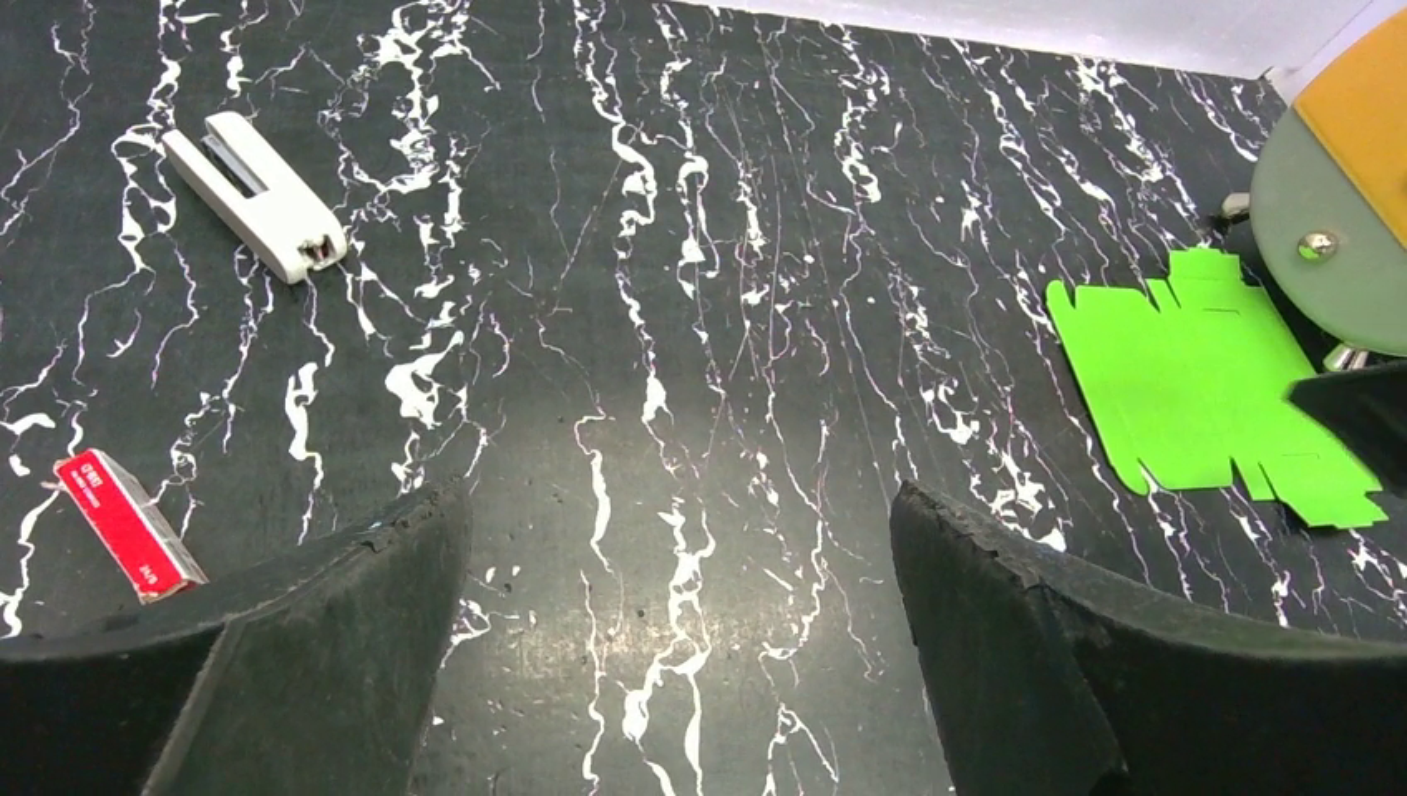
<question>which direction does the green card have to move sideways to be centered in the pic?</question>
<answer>left</answer>
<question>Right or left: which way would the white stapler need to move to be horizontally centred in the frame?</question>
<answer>right</answer>
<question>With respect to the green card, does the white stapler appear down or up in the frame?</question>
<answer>up</answer>
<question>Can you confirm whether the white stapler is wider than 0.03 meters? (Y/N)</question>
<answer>Y.</answer>
